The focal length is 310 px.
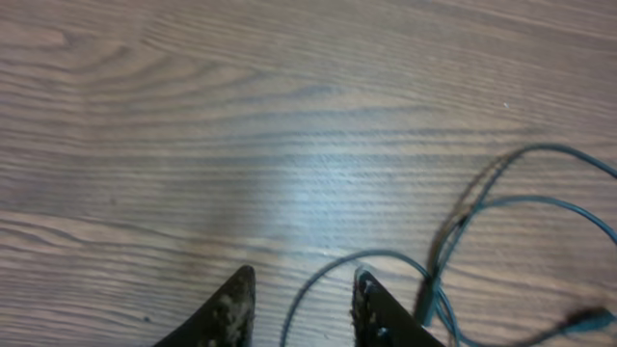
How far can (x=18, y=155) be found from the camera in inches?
7.79

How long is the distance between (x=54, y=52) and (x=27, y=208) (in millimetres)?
105

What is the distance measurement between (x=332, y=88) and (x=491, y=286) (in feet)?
0.629

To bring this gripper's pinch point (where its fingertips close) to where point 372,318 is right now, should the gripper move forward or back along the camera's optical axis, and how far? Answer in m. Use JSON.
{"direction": "back", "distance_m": 0.025}

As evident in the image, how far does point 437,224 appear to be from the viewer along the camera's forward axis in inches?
9.22

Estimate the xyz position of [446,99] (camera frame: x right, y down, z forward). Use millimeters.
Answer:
(110, -60, 249)

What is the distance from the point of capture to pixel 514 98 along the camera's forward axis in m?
0.260

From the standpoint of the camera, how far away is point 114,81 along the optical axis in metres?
0.213

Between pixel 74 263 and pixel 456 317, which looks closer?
pixel 74 263

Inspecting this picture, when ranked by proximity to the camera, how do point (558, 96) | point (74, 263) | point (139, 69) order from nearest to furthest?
point (74, 263), point (139, 69), point (558, 96)

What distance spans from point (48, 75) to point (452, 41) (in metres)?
0.300

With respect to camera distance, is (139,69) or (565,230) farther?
(565,230)

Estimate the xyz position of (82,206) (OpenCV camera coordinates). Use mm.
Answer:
(-146, 21, 199)

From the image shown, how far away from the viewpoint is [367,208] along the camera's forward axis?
22.8cm

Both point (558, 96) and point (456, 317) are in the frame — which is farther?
point (558, 96)

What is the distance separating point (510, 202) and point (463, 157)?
0.053 metres

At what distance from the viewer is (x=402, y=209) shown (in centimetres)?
23.2

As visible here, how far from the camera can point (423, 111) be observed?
0.804 feet

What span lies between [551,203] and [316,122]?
0.664ft

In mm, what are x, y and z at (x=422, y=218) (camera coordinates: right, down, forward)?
(84, 33, 233)

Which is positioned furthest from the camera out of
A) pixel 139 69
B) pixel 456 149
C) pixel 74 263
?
pixel 456 149

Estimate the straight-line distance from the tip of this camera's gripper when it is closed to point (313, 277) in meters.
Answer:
0.126

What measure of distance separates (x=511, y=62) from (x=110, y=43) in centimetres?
31.4

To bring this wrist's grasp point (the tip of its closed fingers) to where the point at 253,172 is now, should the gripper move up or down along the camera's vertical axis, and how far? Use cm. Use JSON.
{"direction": "up", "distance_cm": 3.5}

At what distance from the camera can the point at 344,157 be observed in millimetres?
230

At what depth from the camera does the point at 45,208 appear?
0.196m

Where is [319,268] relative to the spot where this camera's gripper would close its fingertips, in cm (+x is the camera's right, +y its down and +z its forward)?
(0.8, 3.1, 12.1)
